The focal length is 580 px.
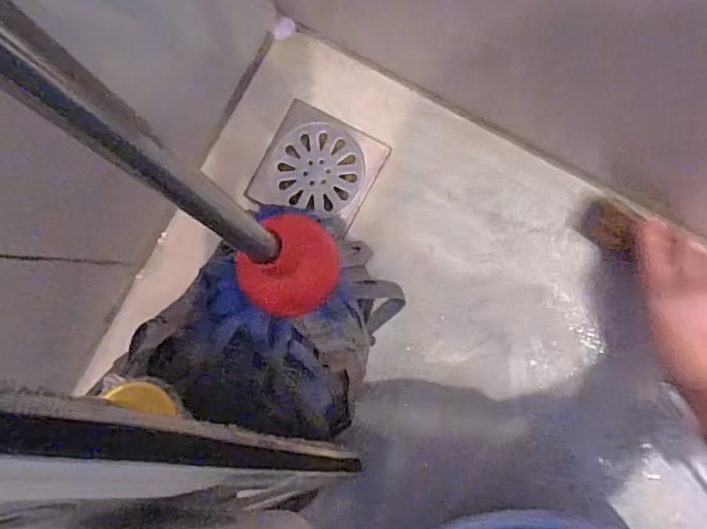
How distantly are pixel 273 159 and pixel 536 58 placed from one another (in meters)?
0.24

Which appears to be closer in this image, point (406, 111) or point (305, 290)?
point (305, 290)

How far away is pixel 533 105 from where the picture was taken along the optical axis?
48.9 centimetres

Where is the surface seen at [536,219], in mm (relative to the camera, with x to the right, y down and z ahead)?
(154, -38, 487)

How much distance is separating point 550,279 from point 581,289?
2.7 cm

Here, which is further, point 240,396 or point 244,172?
point 244,172

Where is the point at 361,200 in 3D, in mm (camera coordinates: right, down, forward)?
(7, -57, 513)

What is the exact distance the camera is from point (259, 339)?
17.73 inches

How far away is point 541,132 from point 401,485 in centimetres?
32.5

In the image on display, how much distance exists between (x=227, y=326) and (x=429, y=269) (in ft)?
0.58

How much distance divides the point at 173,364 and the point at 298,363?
11.2 cm

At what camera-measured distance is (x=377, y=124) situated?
20.08 inches

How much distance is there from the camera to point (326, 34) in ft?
1.68

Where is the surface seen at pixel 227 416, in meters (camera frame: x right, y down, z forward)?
(-0.102, 0.123, 0.468)

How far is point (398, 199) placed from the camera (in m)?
0.51

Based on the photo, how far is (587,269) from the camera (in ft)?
1.58

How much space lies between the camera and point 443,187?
500mm

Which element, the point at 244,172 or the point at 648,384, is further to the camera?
the point at 244,172

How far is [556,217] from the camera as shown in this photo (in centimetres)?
48.4

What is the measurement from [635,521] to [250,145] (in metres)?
0.45

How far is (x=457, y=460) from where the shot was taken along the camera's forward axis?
1.642ft
